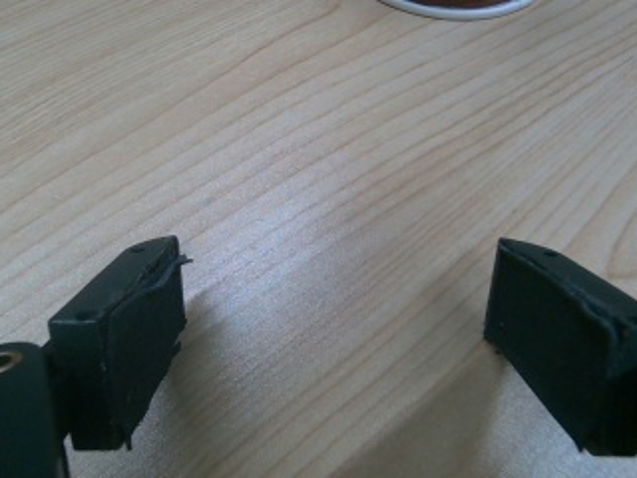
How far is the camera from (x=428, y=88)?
0.145 metres

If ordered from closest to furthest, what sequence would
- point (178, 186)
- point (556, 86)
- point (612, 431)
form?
1. point (612, 431)
2. point (178, 186)
3. point (556, 86)

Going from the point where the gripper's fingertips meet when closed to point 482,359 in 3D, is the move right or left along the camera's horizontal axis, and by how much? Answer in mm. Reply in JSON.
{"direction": "right", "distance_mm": 35}

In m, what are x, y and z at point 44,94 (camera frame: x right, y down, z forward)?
(-0.091, -0.048, 0.137)

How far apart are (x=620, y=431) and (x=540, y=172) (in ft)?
0.270

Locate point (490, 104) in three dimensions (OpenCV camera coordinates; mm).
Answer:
(55, -44, 143)

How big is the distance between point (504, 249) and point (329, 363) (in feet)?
0.148

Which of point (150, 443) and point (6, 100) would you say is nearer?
point (150, 443)

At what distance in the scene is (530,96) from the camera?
5.72 inches

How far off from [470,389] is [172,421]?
0.219ft

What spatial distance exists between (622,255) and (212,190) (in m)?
0.112

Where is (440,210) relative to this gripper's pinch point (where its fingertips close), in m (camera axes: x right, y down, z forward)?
(0.031, -0.016, 0.008)

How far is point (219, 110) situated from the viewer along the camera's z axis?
0.450 ft

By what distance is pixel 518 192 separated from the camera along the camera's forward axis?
0.126 metres

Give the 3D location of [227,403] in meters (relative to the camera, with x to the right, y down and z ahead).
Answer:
(-0.020, 0.036, 0.095)

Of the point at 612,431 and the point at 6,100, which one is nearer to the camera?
the point at 612,431

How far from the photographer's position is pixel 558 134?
0.138 metres

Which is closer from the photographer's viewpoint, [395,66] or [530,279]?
[530,279]

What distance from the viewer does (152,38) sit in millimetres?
153

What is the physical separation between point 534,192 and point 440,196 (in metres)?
0.027

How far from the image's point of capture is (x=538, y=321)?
0.079m

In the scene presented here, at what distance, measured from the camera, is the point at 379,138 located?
0.134 m

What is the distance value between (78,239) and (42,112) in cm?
5.2

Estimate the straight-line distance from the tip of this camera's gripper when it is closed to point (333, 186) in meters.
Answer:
0.025

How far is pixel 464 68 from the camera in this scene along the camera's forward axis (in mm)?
151

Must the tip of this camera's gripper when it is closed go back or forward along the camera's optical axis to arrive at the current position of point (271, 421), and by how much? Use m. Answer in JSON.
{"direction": "back", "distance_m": 0.021}

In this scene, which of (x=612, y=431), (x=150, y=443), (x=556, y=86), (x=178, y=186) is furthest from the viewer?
(x=556, y=86)
